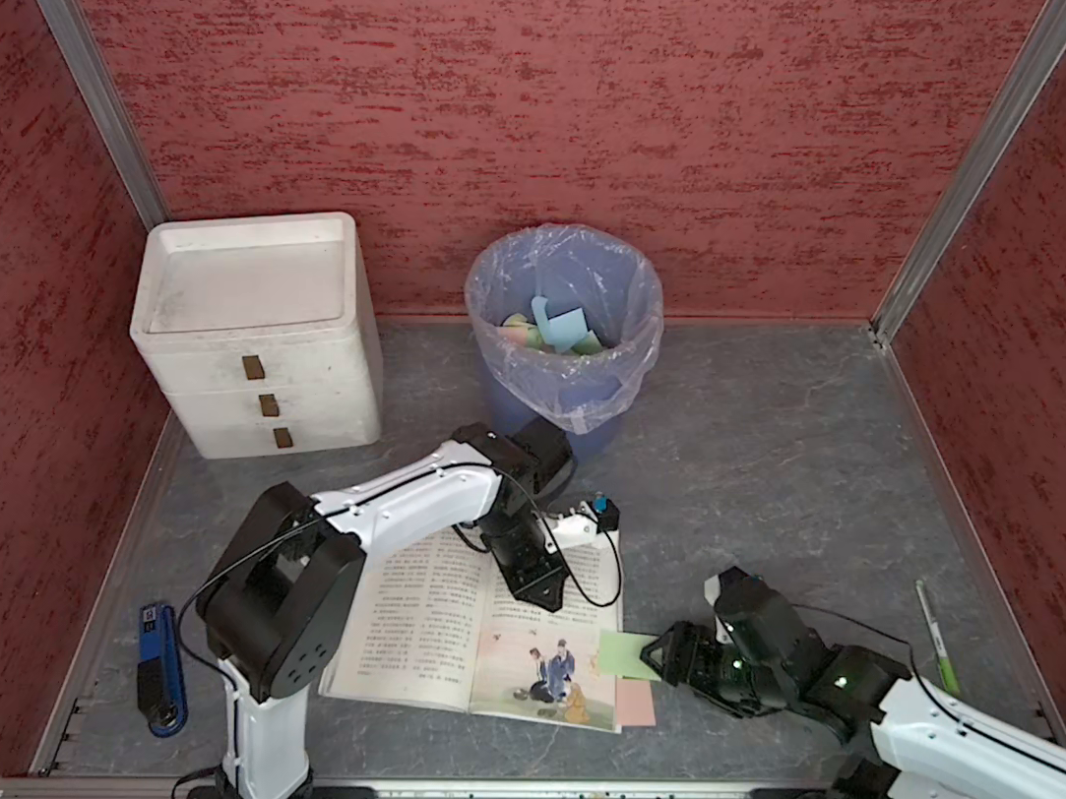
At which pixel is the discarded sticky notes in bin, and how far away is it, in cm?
(564, 330), 103.1 cm
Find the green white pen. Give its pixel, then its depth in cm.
(943, 662), 86.4 cm
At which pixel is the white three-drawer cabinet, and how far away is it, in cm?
(262, 329), 87.9 cm
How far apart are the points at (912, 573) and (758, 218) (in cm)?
55.5
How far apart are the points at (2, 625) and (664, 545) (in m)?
0.79
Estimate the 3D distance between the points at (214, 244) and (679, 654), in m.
0.79
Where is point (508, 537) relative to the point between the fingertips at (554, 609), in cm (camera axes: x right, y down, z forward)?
-5.4, -10.5, -9.5
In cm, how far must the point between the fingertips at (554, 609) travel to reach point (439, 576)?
15.5
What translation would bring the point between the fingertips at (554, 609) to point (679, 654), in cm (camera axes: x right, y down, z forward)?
12.8, 2.1, -8.6
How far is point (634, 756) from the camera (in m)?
0.80
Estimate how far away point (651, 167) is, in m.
1.03
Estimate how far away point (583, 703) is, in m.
0.82
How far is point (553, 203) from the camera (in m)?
1.08
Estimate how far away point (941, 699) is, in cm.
56.6
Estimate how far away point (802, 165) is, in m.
1.03
